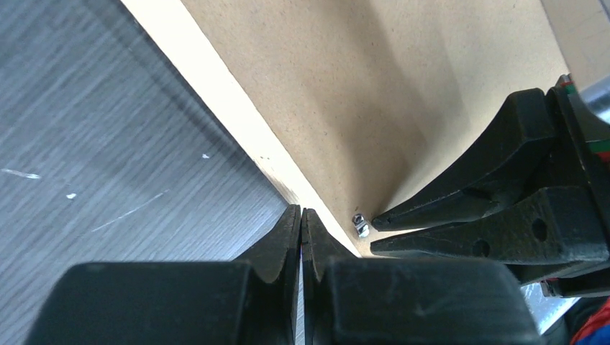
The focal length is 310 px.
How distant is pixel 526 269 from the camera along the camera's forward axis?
0.14 metres

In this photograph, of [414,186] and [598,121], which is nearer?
[598,121]

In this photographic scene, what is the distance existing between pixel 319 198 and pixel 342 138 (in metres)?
0.04

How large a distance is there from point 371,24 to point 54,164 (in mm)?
145

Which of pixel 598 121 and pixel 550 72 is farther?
pixel 550 72

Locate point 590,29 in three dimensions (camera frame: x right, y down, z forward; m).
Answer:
(0.060, -0.030, 0.064)

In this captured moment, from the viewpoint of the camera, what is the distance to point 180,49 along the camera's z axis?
11.6 cm

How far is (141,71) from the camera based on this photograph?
0.383ft

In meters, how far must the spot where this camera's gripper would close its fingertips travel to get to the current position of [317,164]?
0.03

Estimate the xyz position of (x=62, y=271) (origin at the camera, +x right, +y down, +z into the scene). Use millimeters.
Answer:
(-110, 44, 139)

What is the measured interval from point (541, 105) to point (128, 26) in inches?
5.90

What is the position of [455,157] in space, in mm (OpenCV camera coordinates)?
(104, -12, 213)

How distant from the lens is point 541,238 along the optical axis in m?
0.10

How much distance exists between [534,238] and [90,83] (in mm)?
164

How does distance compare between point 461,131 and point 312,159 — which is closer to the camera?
point 312,159

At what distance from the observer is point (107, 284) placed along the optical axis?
32 millimetres

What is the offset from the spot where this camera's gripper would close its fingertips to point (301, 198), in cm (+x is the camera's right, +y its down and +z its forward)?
(0.1, -0.5, 1.8)

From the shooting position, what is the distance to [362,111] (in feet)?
0.53

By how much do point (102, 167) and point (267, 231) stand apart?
91 mm

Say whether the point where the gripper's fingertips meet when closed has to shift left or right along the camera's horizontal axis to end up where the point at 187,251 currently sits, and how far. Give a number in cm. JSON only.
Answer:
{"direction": "left", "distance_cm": 6.0}

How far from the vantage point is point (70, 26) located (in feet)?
0.33

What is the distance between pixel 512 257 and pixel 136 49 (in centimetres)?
15.9

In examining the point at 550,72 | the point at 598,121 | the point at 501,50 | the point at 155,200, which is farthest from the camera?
the point at 550,72

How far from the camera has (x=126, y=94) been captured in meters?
0.12

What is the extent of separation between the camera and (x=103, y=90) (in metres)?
0.11

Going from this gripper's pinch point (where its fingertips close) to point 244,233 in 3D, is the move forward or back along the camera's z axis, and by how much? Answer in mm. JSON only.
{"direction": "forward", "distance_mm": 27}

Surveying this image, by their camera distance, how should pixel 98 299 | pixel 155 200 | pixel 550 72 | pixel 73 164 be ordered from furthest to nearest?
pixel 550 72
pixel 155 200
pixel 73 164
pixel 98 299
